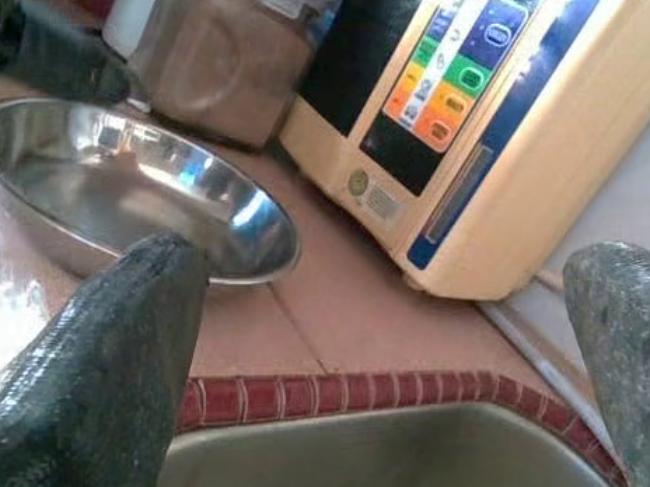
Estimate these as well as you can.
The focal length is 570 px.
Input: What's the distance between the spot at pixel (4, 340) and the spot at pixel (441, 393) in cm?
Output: 22.6 centimeters.
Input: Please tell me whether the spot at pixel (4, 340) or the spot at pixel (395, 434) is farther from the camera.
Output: The spot at pixel (395, 434).
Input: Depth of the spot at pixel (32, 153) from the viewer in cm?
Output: 27.6 centimeters.
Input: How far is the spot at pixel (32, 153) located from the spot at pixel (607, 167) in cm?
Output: 37.5 centimeters.
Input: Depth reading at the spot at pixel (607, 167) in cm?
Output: 40.4 centimeters.
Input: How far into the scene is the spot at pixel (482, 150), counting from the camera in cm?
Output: 34.1 centimeters.
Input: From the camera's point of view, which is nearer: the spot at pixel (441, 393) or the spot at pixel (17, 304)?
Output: The spot at pixel (17, 304).
